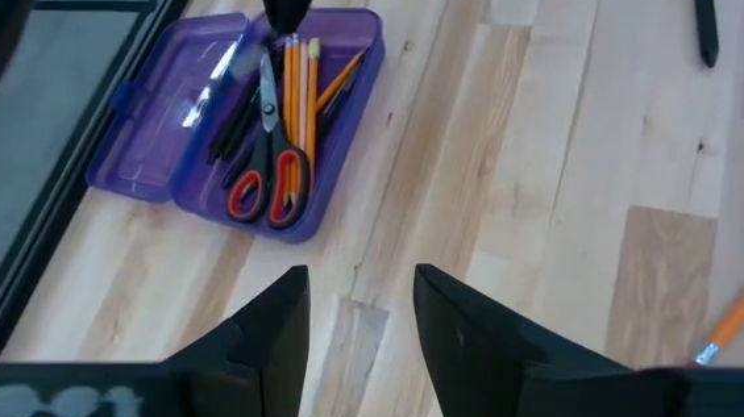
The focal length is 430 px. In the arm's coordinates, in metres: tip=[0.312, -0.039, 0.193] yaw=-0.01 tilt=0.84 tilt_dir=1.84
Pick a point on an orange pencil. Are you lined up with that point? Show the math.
Orange pencil: at (711, 350)
Going straight down, the gripper lands at: (430, 365)
Error right in the image ≈ 0.154 m
Error up in the image ≈ 0.003 m
Image right, in the arm's axes = (cos(yaw), sin(yaw)) = (cos(-0.01), sin(-0.01)) = (1.000, -0.010)
Image up, in the arm's axes = (-sin(yaw), cos(yaw)) = (0.010, 1.000)
Move = error right × image right + error up × image up = 0.154 × (1.000, -0.010) + 0.003 × (0.010, 1.000) = (0.154, 0.001) m
Goal = tip + move = (0.312, -0.039) + (0.154, 0.001) = (0.466, -0.038) m
Distance to move = √(0.154² + 0.001²) = 0.154 m
Lined up (within 0.02 m)? 0.154 ≥ 0.02, so no
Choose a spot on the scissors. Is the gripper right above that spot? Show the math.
Scissors: at (264, 178)
Going straight down, the gripper lands at: (430, 365)
Error right in the image ≈ -0.118 m
Error up in the image ≈ 0.148 m
Image right, in the arm's axes = (cos(yaw), sin(yaw)) = (cos(-0.01), sin(-0.01)) = (1.000, -0.010)
Image up, in the arm's axes = (-sin(yaw), cos(yaw)) = (0.010, 1.000)
Move = error right × image right + error up × image up = -0.118 × (1.000, -0.010) + 0.148 × (0.010, 1.000) = (-0.117, 0.149) m
Goal = tip + move = (0.312, -0.039) + (-0.117, 0.149) = (0.195, 0.110) m
Distance to move = √((-0.117)² + 0.149²) = 0.189 m
Lined up (within 0.02 m)? 0.189 ≥ 0.02, so no
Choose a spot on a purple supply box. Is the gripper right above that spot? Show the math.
Purple supply box: at (149, 166)
Going straight down, the gripper lands at: (430, 365)
Error right in the image ≈ -0.263 m
Error up in the image ≈ 0.201 m
Image right, in the arm's axes = (cos(yaw), sin(yaw)) = (cos(-0.01), sin(-0.01)) = (1.000, -0.010)
Image up, in the arm's axes = (-sin(yaw), cos(yaw)) = (0.010, 1.000)
Move = error right × image right + error up × image up = -0.263 × (1.000, -0.010) + 0.201 × (0.010, 1.000) = (-0.261, 0.204) m
Goal = tip + move = (0.312, -0.039) + (-0.261, 0.204) = (0.051, 0.165) m
Distance to move = √((-0.261)² + 0.204²) = 0.331 m
Lined up (within 0.02 m)? 0.331 ≥ 0.02, so no
